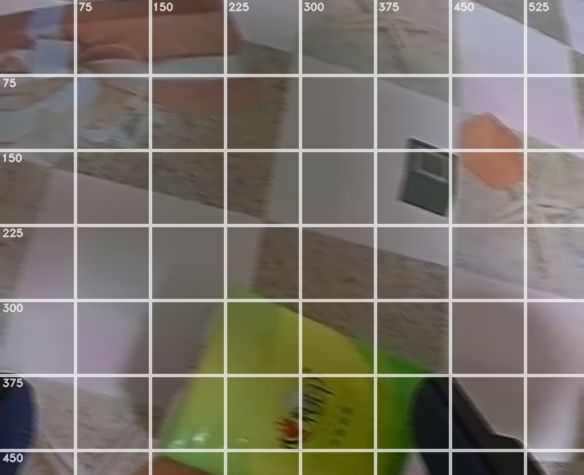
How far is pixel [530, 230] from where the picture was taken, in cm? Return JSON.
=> {"value_cm": 19.9}
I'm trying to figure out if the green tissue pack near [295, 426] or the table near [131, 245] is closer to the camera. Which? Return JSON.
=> {"value": "green tissue pack"}
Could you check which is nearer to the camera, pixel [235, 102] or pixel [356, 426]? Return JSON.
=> {"value": "pixel [356, 426]"}
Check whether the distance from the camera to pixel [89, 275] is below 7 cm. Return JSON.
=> {"value": false}
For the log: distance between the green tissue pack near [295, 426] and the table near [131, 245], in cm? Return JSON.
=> {"value_cm": 7.0}
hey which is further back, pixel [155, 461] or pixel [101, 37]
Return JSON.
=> {"value": "pixel [101, 37]"}
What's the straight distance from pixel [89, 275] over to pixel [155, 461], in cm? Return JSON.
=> {"value_cm": 5.7}
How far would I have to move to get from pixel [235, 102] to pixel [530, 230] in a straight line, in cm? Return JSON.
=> {"value_cm": 11.8}
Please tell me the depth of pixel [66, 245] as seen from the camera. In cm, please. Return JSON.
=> {"value_cm": 15.2}
